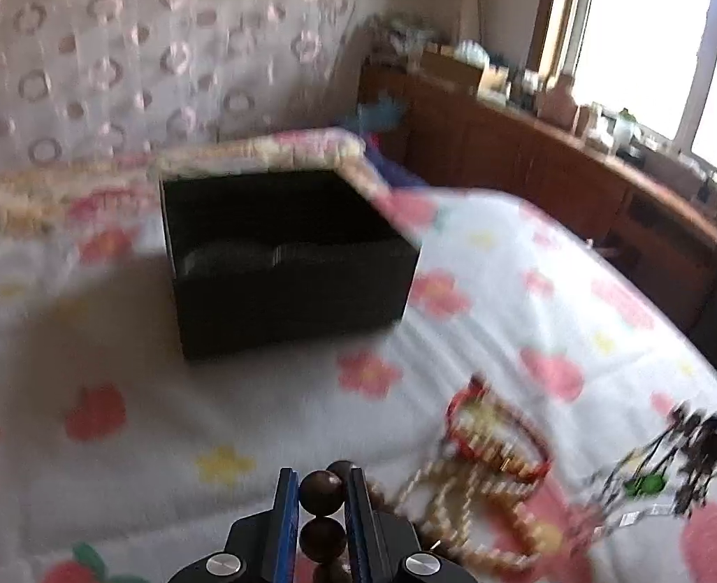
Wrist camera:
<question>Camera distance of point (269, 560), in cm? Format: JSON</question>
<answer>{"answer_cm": 7.2}</answer>
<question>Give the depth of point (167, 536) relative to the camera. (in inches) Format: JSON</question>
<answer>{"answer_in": 5.3}</answer>
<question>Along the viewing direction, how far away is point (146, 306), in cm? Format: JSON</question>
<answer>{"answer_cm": 24.3}</answer>
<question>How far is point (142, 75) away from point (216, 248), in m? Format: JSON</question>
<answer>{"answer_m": 1.827}</answer>
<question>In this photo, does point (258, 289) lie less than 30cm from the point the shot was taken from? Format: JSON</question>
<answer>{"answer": true}</answer>
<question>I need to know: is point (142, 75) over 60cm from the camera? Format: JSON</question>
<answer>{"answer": true}</answer>
